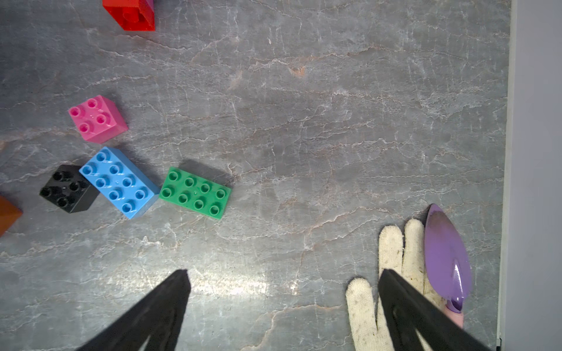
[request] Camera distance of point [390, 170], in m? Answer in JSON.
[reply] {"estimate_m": 0.253}
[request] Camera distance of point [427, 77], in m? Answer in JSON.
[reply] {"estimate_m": 0.268}
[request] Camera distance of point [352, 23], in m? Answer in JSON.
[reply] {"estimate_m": 0.255}
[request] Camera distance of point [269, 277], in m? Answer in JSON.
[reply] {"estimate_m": 0.225}
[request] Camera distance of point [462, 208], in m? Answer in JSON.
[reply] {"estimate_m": 0.266}
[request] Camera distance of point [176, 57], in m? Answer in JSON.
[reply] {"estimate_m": 0.221}
